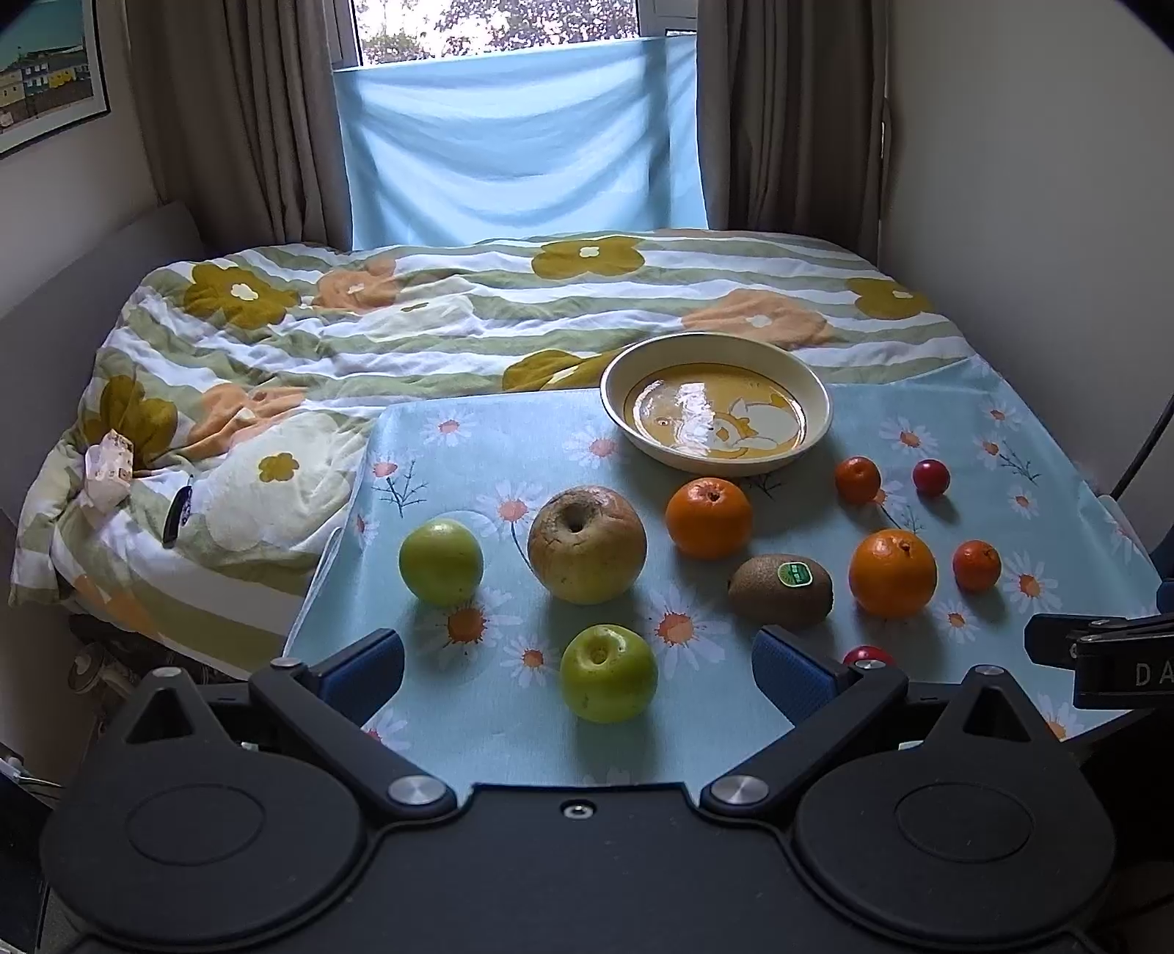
The green apple at (609, 667) narrower than 2.8 cm?

No

is the cream bowl at (654, 356) down or up from the kiwi at (784, 591) in the frame

up

answer left or right: which way must the kiwi at (784, 591) move to be horizontally centred in the image?

left

Look at the cream bowl at (654, 356). Is the kiwi at (784, 591) farther from the camera than that, or closer?

closer

vertically in the picture, does the cream bowl at (654, 356) go down or up to reach the green apple at (609, 667)?

down

Versus the cream bowl at (654, 356), is the green apple at (609, 667) closer or farther in camera depth?

closer

